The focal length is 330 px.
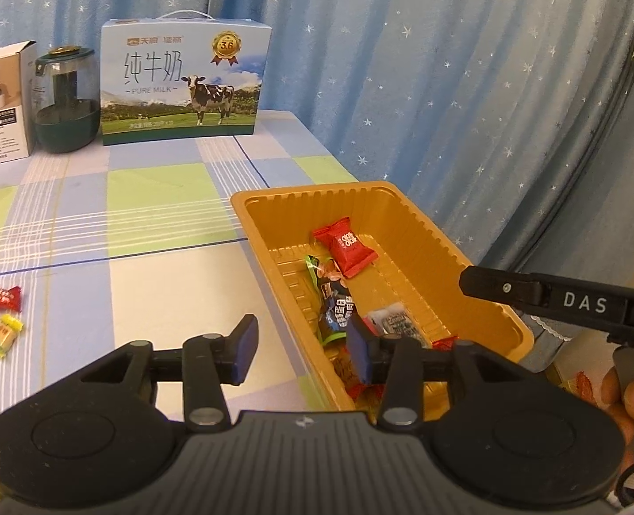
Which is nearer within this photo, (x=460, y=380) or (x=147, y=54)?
(x=460, y=380)

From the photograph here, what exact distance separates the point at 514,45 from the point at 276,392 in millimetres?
1011

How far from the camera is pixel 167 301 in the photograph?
284 mm

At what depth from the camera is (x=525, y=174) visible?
2.886ft

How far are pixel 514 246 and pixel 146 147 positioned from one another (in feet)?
4.20

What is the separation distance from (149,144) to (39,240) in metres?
0.26

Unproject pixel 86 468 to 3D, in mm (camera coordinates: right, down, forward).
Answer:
(-40, 38, 38)

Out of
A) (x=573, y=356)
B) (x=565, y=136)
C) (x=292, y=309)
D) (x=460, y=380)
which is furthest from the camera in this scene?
(x=573, y=356)

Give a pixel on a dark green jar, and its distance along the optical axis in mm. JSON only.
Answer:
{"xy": [65, 103], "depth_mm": 366}

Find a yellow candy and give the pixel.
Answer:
(3, 336)

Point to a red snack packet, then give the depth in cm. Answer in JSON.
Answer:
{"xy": [346, 249], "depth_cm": 36.2}

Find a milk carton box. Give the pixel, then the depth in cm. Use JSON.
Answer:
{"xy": [184, 83], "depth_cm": 44.1}

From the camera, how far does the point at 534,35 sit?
633 mm

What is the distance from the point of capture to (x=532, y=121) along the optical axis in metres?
0.79

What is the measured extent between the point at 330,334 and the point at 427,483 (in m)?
0.24

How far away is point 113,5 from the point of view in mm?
480

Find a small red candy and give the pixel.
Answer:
[6,298]

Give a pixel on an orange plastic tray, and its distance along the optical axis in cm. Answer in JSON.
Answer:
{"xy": [419, 223], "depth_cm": 37.5}

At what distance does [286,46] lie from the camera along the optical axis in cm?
62.8

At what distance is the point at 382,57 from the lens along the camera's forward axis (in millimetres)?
677

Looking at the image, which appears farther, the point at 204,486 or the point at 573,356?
the point at 573,356

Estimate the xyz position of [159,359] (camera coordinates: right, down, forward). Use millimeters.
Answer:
(-47, 31, 88)

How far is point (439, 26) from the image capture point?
0.62 metres
